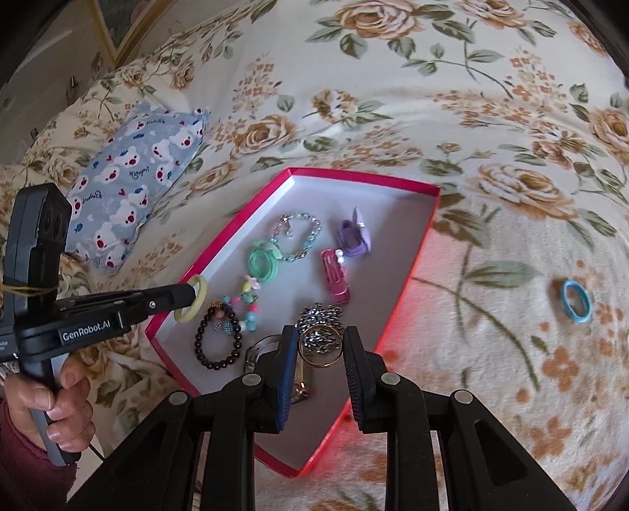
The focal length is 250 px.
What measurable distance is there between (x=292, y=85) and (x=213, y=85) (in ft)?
0.90

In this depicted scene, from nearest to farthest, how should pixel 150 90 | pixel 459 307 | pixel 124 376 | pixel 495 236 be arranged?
pixel 459 307, pixel 495 236, pixel 124 376, pixel 150 90

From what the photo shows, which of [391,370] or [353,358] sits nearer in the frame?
[353,358]

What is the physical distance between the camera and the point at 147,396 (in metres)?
0.20

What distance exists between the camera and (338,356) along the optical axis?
0.564ft

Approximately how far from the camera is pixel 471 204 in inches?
9.20

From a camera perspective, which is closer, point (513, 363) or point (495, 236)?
point (513, 363)

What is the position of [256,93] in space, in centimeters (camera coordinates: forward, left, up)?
(49.6, 14.3, 39.8)

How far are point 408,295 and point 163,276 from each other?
0.34 meters

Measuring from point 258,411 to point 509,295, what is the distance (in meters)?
0.20

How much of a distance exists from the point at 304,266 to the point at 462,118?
41.0 cm

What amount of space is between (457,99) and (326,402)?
21.14 inches

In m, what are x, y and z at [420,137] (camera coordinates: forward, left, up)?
(0.355, -0.179, 0.202)

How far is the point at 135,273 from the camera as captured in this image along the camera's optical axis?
39.7 centimetres

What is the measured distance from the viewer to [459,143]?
1.029 feet

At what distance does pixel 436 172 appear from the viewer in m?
0.29

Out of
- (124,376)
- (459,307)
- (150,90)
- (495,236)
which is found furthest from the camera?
(150,90)

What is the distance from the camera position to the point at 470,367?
13.1 cm

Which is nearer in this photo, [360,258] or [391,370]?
[391,370]

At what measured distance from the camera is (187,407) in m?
0.06

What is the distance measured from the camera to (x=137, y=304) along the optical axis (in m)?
0.13

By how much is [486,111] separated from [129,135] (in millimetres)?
864

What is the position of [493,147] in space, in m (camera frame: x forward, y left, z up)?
(0.283, -0.281, 0.175)
